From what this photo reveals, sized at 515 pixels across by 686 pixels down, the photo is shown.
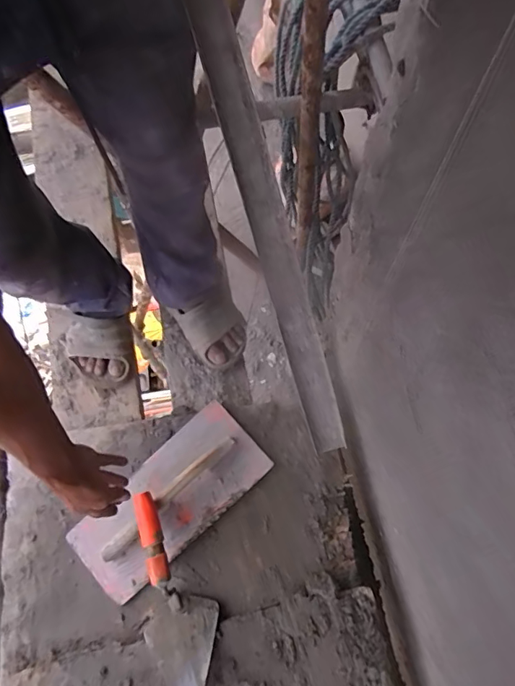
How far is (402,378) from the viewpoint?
1.938 feet

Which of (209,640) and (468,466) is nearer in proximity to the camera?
(468,466)

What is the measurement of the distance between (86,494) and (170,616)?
33.0 cm

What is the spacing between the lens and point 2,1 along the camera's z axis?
1.388ft

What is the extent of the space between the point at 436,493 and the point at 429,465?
3.4 cm

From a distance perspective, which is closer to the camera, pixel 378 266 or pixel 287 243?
pixel 287 243

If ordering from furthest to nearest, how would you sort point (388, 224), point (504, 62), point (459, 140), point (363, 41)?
point (363, 41) > point (388, 224) > point (459, 140) > point (504, 62)

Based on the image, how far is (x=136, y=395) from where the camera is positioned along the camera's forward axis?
89.3 centimetres

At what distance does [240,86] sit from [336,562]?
703 mm

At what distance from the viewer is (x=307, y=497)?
31.54 inches

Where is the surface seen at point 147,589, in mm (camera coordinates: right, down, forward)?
(-176, 400, 765)

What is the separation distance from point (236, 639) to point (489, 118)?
2.461ft

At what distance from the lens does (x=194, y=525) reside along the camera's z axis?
78.3 centimetres

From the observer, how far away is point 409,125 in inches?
17.62

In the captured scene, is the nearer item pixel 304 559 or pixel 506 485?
pixel 506 485

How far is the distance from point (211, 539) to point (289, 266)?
1.690 feet

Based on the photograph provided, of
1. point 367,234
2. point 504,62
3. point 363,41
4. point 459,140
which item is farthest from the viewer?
point 363,41

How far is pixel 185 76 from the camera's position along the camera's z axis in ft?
1.652

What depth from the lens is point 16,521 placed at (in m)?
0.797

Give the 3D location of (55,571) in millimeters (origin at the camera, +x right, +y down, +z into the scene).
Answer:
(-322, 369, 773)

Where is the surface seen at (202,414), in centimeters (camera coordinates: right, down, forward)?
(-9.6, 12.9, 84.3)

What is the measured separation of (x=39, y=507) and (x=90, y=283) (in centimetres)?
38.2

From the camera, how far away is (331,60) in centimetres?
109.7
